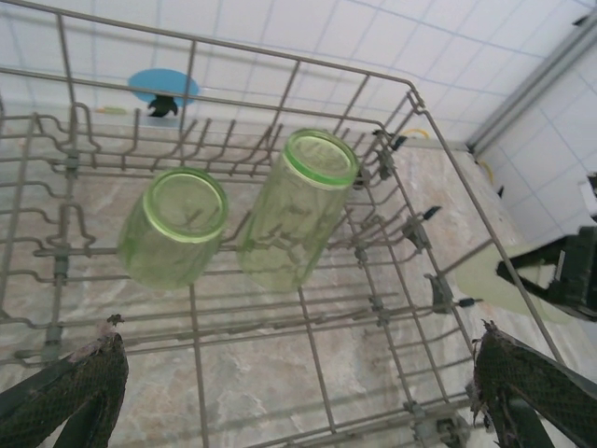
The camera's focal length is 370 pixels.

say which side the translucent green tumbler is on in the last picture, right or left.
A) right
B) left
B
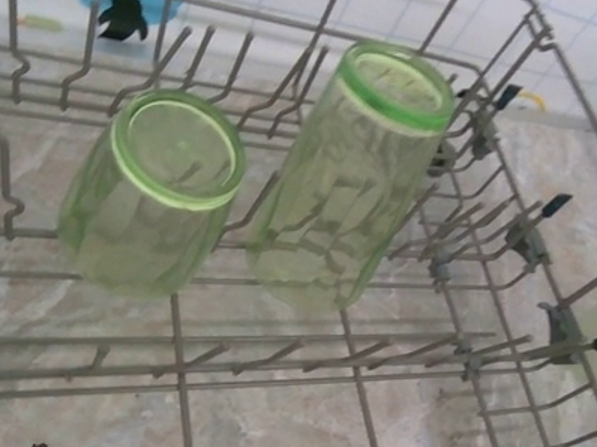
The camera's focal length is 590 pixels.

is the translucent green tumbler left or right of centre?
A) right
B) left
B
